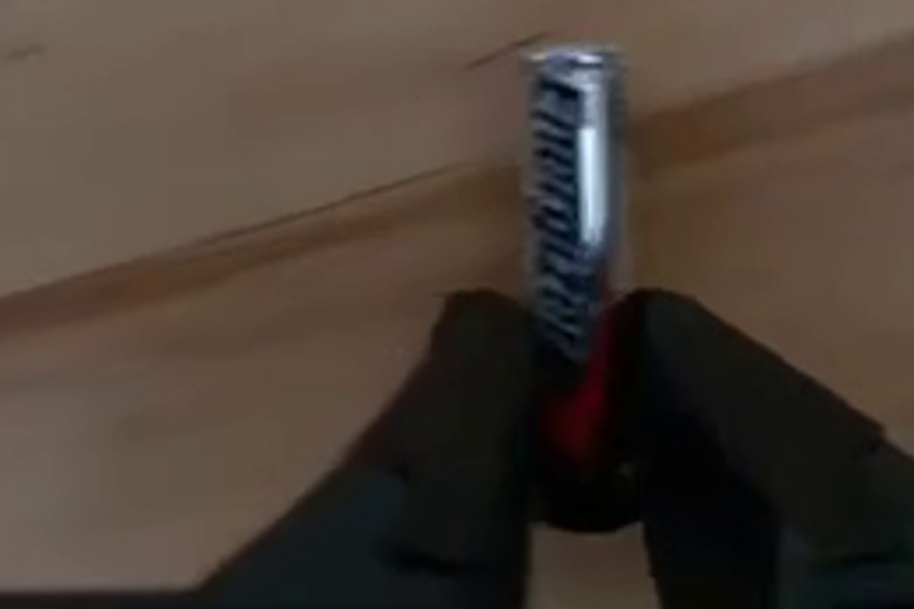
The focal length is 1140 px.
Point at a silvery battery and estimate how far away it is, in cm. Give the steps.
Location: (576, 96)
Edge pixels: (576, 47), (576, 362)
Span in pixels = 362 - 47 = 315 px
Physical span ≈ 2.6 cm
Depth = focal length × physical span / span in pixels = 1140 × 2.6 / 315 = 9.4 cm
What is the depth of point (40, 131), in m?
0.108
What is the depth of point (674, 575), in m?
0.088
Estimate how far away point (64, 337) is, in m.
0.109
